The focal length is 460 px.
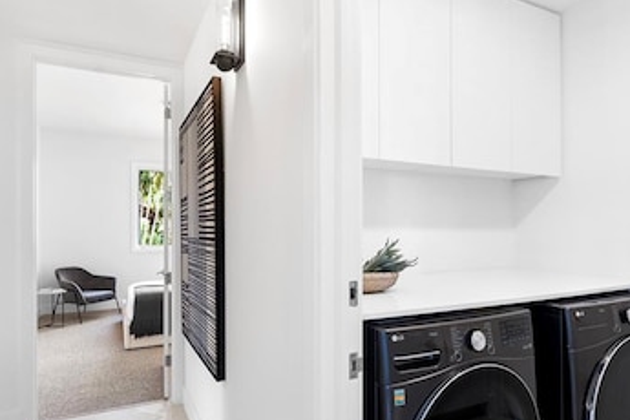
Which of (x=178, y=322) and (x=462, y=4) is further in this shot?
(x=178, y=322)

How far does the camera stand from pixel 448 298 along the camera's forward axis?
1.48 metres

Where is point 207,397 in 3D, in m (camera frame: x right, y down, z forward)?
(-0.55, 0.96, 2.30)

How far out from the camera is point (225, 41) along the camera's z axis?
5.81 feet

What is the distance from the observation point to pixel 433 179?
2.31 metres

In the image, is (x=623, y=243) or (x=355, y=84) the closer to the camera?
(x=355, y=84)

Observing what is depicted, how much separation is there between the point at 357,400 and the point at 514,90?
1.69 m

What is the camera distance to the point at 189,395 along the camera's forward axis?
281 cm

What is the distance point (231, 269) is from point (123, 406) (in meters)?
1.80

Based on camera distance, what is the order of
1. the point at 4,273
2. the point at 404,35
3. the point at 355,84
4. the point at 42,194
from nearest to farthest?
the point at 355,84 < the point at 404,35 < the point at 4,273 < the point at 42,194

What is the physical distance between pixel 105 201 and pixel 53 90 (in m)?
2.43

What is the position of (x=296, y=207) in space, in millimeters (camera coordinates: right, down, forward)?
(-49, -5, 1209)

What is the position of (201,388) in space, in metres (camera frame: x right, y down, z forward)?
(-0.61, 0.97, 2.45)

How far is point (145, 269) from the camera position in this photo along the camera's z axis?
6.91 metres

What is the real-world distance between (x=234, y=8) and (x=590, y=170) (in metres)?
1.79

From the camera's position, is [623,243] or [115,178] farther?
[115,178]

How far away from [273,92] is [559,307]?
1.20m

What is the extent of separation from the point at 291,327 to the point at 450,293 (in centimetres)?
65

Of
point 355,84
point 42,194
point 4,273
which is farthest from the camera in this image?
point 42,194

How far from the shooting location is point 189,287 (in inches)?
102

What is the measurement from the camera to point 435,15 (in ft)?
6.42

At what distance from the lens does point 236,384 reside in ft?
5.78

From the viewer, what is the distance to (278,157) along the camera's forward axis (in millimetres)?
1348
